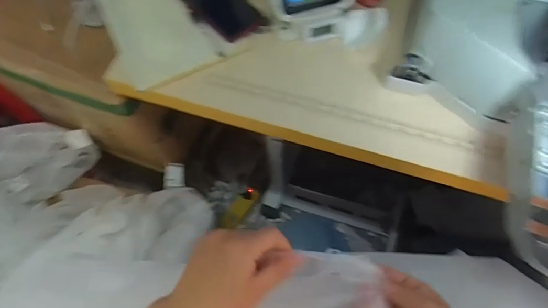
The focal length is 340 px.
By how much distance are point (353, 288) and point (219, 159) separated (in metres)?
0.89

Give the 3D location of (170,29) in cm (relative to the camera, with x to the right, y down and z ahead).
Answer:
(-16.9, -20.4, 55.6)

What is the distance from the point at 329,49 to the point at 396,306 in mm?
397

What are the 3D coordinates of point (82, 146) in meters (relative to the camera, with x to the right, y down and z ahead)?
(-0.469, -0.017, 0.835)

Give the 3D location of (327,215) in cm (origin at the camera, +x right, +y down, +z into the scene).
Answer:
(18.0, 20.7, 115.5)

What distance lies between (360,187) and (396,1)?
2.527 feet

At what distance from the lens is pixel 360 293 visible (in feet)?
1.06

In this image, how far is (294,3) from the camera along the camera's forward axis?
1.725 feet

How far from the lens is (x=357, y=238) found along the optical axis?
113.1cm

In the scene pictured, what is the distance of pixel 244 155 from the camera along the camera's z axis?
114.4 centimetres

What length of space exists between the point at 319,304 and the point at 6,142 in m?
0.81

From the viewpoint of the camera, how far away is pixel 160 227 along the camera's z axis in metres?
0.75

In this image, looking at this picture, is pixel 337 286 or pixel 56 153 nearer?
pixel 337 286

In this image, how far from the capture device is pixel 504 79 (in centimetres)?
40.0

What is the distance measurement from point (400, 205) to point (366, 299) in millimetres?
811

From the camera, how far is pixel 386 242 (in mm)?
1073

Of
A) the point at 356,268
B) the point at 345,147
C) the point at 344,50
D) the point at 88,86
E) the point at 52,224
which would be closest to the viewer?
the point at 356,268

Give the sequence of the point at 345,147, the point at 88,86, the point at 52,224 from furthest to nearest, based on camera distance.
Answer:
1. the point at 52,224
2. the point at 88,86
3. the point at 345,147

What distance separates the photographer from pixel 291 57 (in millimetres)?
570

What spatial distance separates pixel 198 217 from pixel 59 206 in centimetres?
32.1

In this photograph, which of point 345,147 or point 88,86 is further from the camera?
point 88,86

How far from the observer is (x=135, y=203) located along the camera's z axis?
0.71 metres

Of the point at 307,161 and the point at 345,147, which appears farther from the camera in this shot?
the point at 307,161
